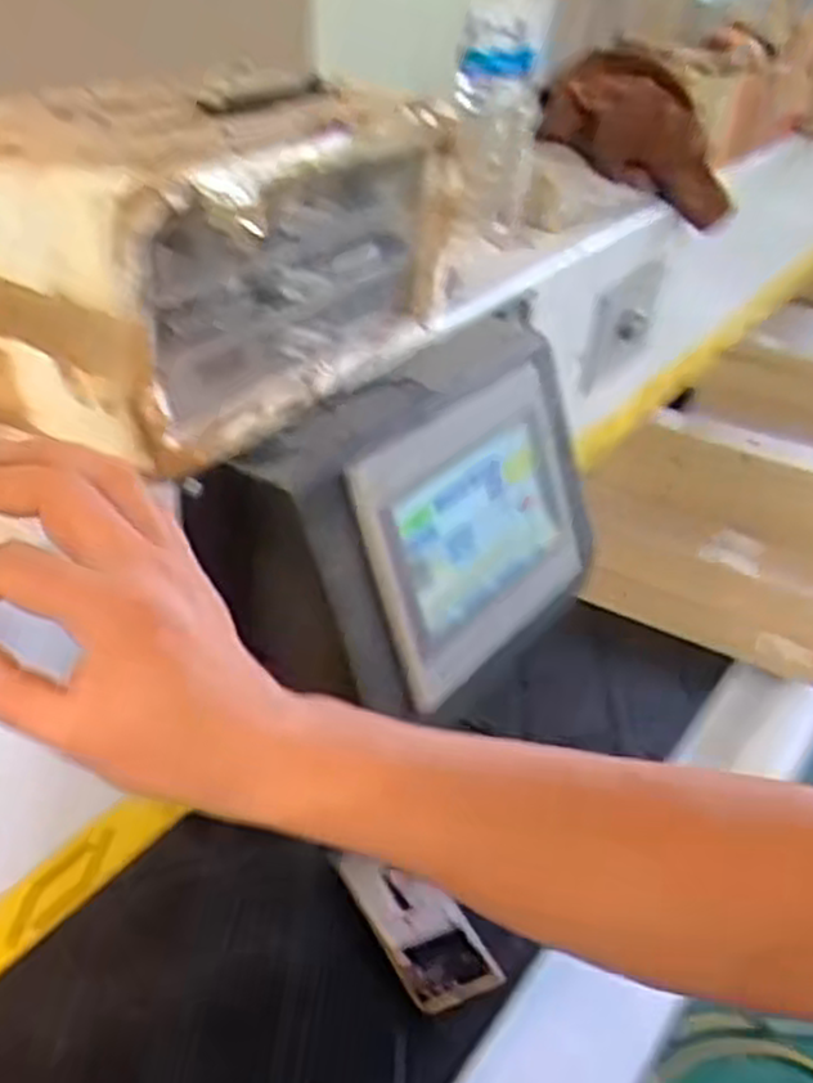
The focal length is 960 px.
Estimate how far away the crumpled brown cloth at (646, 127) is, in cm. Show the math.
Edges: (542, 95), (732, 209)
Real span: about 21.0 cm
Span in the image = sqrt((732 - 542)^2 + (209 - 95)^2) = 222 px
Depth = focal length * real span / span in the image = 960 * 21.0 / 222 = 90.8 cm
